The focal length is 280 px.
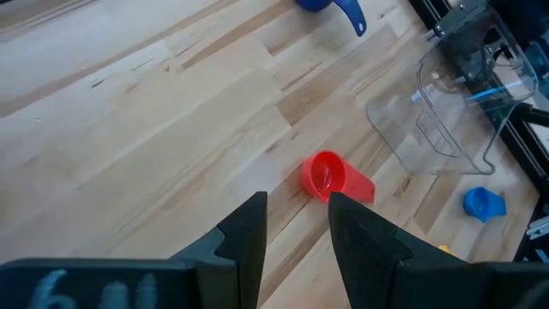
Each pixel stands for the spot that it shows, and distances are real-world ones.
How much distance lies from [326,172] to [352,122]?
101mm

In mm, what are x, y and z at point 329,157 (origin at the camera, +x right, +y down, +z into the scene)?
(68, 1, 355)

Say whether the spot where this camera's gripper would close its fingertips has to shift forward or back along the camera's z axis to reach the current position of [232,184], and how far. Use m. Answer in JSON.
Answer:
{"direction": "forward", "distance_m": 0.218}

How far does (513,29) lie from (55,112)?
0.644 m

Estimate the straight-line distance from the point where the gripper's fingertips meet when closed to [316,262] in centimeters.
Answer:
27.0

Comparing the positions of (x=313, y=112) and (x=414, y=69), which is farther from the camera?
(x=414, y=69)

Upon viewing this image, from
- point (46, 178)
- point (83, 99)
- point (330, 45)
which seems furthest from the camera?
point (330, 45)

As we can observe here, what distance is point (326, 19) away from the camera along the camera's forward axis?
434mm

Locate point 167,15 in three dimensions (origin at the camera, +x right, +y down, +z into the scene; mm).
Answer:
(-131, -170, 333)

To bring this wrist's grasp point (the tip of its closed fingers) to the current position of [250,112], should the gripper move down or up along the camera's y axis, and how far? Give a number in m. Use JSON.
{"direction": "up", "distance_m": 0.076}

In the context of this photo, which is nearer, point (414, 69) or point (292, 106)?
point (292, 106)

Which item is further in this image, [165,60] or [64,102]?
[165,60]

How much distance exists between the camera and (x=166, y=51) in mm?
324

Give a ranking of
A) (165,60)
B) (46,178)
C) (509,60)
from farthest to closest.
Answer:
(509,60)
(165,60)
(46,178)

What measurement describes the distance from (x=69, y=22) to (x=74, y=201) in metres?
0.187

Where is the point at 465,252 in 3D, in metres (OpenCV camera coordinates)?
(0.317, 0.161, 0.462)

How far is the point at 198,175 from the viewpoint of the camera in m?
0.314

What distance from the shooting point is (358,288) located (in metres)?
0.078

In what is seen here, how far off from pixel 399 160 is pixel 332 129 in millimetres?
130

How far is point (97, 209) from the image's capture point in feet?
0.884

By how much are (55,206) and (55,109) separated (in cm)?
9.5

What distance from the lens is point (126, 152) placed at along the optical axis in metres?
0.288

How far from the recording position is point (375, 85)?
1.476ft

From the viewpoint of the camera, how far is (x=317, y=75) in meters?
0.407

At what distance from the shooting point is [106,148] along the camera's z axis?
282mm

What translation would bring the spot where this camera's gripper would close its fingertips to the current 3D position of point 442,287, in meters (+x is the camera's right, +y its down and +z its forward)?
(0.017, 0.002, -0.064)

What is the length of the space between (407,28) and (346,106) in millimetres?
233
